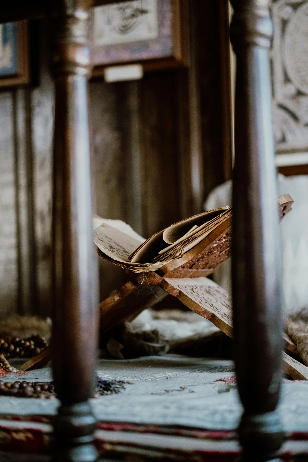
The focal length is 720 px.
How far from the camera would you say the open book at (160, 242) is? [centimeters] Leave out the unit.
144.6
